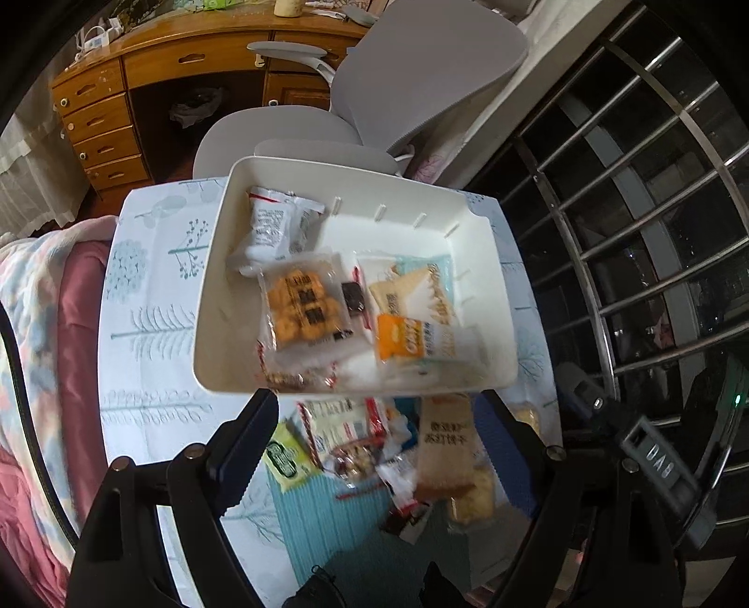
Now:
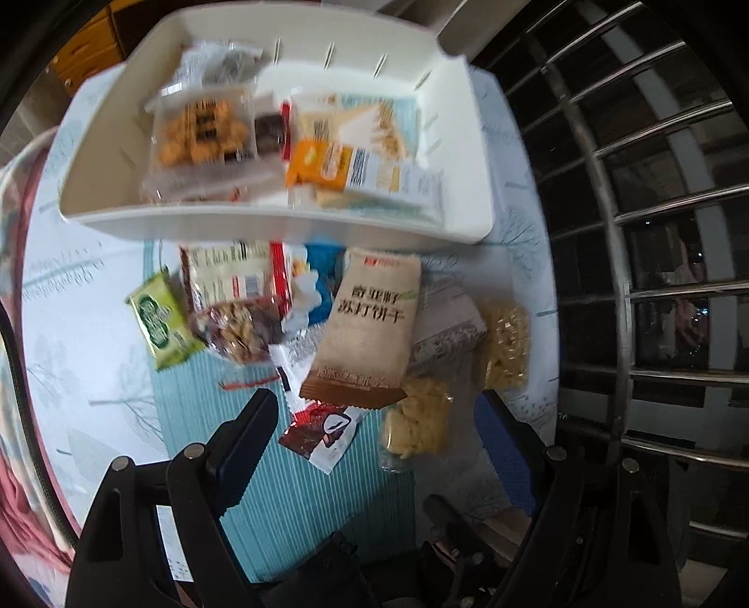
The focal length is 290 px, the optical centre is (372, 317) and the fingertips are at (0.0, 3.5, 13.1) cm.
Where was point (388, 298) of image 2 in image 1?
[454, 428]
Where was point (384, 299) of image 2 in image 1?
[452, 429]
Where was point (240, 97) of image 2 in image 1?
[328, 271]
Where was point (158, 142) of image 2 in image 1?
[271, 318]
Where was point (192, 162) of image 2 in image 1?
[307, 340]
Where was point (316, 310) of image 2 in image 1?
[408, 441]
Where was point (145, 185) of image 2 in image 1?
[265, 356]
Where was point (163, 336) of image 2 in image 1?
[291, 470]
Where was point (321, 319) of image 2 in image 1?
[411, 446]
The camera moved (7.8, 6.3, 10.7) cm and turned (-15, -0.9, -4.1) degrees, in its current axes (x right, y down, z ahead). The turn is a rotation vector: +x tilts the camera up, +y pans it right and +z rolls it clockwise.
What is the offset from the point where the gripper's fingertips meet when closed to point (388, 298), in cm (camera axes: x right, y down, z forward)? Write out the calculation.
Match in image 1: (454, 428)
Lens distortion: too large to triangulate
Estimated depth ≈ 20.7 cm
Right of the camera = (x - centre x) · depth / focal length = (388 - 372) · 20.7 / 290 = 1.1 cm
Down from the camera = (y - centre y) · depth / focal length = (298 - 317) · 20.7 / 290 = -1.4 cm
From the fingertips = (right, down, depth) - fingertips = (1.1, -1.4, 20.7) - (0.0, 3.5, 13.1) = (1.1, -4.9, 7.6) cm
Would the fingertips close on that exact spot? no
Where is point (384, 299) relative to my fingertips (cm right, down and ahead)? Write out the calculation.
Match in image 1: (452, 429)
Lens distortion: too large to triangulate
Estimated depth ≈ 20.7 cm
Right of the camera = (x - centre x) · depth / focal length = (384 - 372) · 20.7 / 290 = 0.9 cm
Down from the camera = (y - centre y) · depth / focal length = (299 - 317) · 20.7 / 290 = -1.3 cm
From the fingertips = (right, down, depth) - fingertips = (0.9, -1.3, 20.7) - (0.0, 3.5, 13.1) = (0.9, -4.8, 7.6) cm
Would the fingertips close on that exact spot? no
